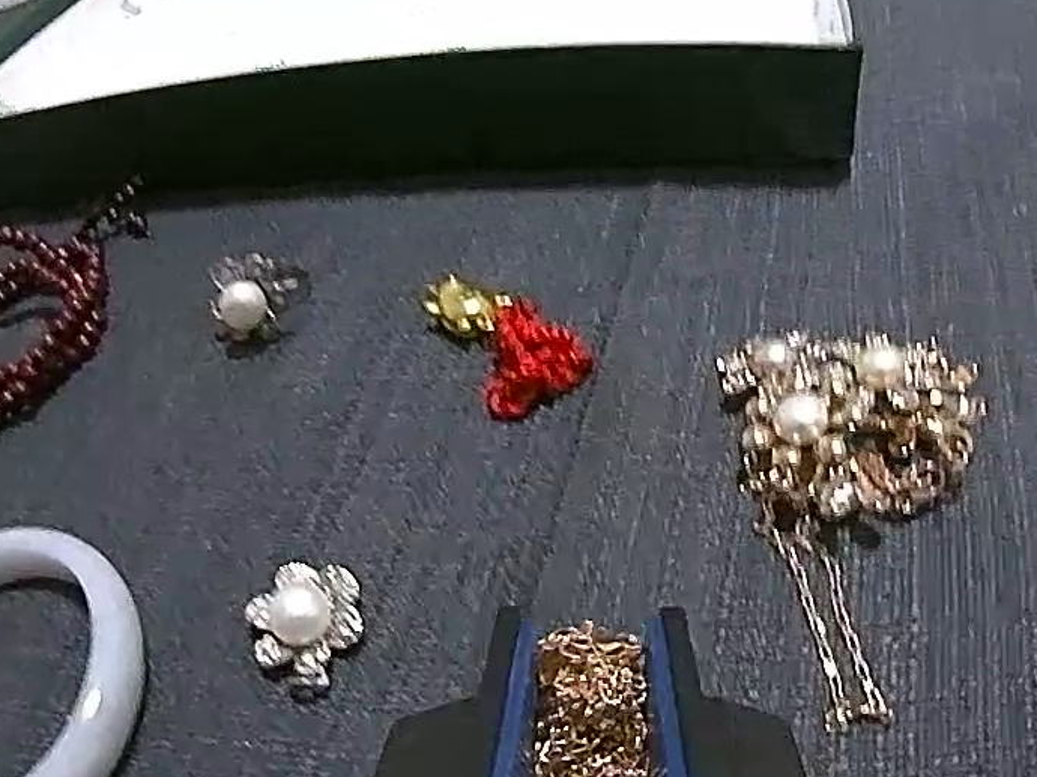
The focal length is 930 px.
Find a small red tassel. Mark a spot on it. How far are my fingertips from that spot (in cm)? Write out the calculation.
Where the fingertips would meet: at (599, 664), depth ≈ 12.9 cm
Small red tassel: at (537, 358), depth ≈ 18.2 cm
Forward = object depth - fingertip depth = 18.2 - 12.9 = 5.3 cm
Right of the fingertips ≈ -1.2 cm
Down from the fingertips ≈ -4.6 cm
Straight-line distance = √(forward² + right² + down²) = √(5.3² + (-1.2)² + (-4.6)²) = 7.1 cm
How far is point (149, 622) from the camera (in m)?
0.15
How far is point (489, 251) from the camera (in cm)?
22.1
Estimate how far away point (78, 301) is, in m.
0.21
